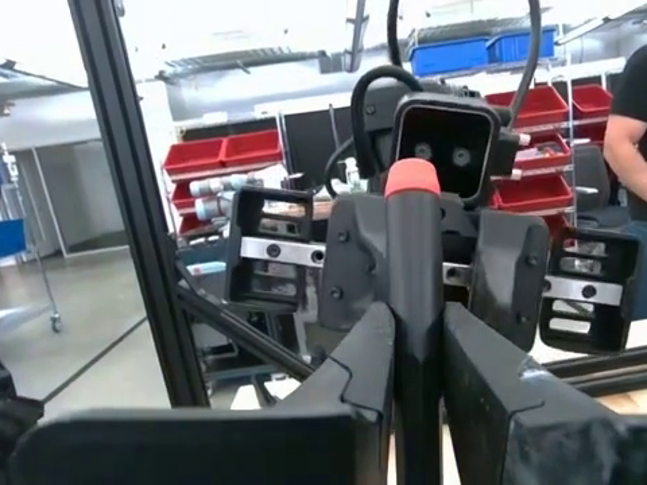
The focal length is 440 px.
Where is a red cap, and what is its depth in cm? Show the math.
Location: (413, 178)
Edges: (387, 178), (437, 175)
Span in the image = √((437 - 387)² + (178 - 175)²) = 50 px
True span ≈ 1.3 cm
Distance from the camera = focal length × true span / span in the image = 440 × 1.3 / 50 = 11.4 cm
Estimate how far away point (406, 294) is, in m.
0.100
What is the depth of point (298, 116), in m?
3.838
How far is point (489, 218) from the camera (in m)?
0.178
